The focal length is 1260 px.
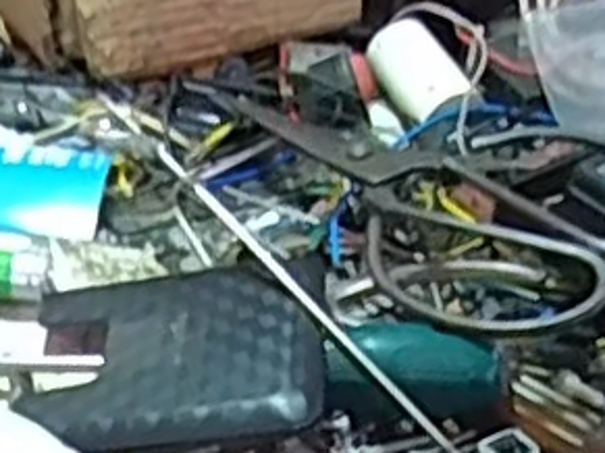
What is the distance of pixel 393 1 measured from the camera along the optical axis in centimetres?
63.4

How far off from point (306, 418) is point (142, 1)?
0.799 feet

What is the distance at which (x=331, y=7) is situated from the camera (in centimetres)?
59.3

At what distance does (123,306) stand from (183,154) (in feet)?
0.379

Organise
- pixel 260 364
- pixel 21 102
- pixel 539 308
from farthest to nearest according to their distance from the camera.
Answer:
pixel 21 102 → pixel 539 308 → pixel 260 364

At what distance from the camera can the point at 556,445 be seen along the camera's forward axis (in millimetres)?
406

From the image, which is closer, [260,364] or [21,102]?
[260,364]

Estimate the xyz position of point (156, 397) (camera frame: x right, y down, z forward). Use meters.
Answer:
(-0.045, 0.053, 0.383)

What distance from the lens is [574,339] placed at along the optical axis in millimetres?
450

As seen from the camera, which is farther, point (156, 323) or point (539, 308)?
point (539, 308)

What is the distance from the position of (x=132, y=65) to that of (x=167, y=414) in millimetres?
221

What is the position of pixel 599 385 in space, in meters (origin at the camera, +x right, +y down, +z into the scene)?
(0.102, 0.055, 0.441)

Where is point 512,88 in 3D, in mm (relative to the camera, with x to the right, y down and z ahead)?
(91, -60, 564)

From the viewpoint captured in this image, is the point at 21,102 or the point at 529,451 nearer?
the point at 529,451

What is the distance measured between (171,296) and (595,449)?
0.146m

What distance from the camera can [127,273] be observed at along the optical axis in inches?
17.85

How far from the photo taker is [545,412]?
1.338 ft

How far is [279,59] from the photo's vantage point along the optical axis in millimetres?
578

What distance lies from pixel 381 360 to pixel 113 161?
0.579ft

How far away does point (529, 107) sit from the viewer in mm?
558

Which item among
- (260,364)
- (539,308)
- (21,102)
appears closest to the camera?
(260,364)

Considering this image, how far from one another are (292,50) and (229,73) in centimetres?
3.5

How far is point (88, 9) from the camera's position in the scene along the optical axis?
0.536m
